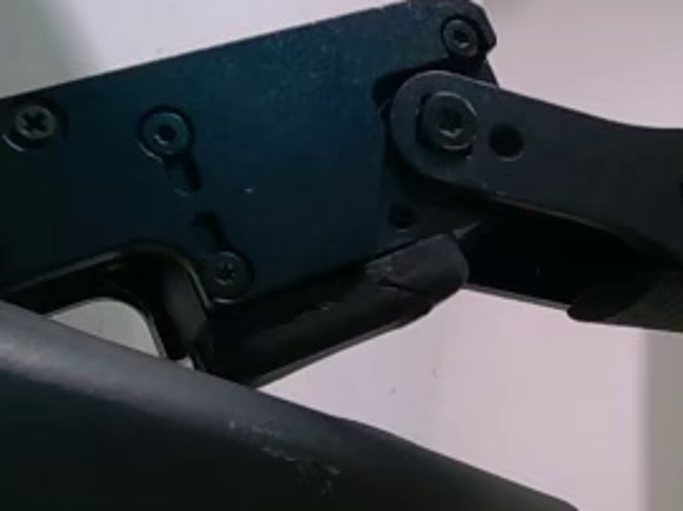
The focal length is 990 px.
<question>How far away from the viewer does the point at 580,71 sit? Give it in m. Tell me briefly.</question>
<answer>The camera is separated from the point at 580,71 by 1.188 meters.</answer>
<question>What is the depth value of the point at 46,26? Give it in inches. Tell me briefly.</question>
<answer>The point at 46,26 sits 13.6 inches from the camera.</answer>
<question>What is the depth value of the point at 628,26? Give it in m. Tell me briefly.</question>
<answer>Looking through the camera, the point at 628,26 is about 1.204 meters away.</answer>
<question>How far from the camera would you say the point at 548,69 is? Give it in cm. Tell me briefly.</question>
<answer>The depth of the point at 548,69 is 120.9 centimeters.</answer>
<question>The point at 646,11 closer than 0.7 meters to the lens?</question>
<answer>No</answer>
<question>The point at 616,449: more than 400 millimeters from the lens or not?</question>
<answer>Yes</answer>
